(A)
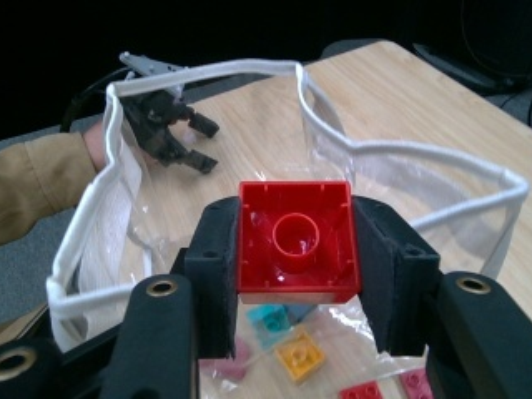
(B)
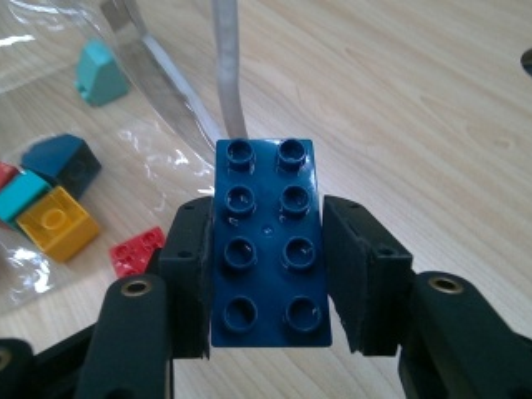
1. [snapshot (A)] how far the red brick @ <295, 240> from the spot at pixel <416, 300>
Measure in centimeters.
4.3
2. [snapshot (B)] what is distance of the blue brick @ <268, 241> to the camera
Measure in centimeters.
10.5
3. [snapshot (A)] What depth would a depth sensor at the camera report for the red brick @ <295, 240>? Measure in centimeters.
11.1
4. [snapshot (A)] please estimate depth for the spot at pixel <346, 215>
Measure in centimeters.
10.6
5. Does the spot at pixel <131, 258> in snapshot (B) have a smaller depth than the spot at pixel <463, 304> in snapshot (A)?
No.
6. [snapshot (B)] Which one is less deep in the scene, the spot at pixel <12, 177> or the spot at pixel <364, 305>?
spot at pixel <364, 305>
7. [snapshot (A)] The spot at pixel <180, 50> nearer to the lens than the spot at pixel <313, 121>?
No.
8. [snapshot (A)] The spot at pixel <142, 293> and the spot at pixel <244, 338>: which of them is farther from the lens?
spot at pixel <244, 338>
